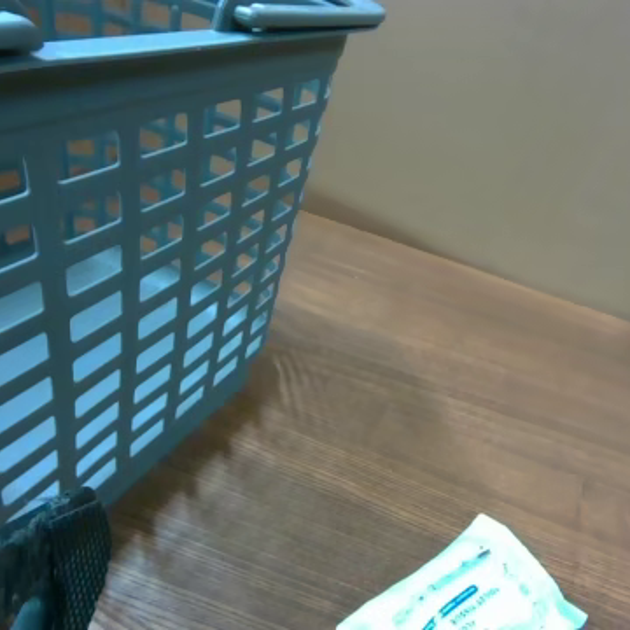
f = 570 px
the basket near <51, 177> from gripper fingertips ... 15.4 cm
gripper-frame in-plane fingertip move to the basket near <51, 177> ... left 10.6 cm, up 3.4 cm
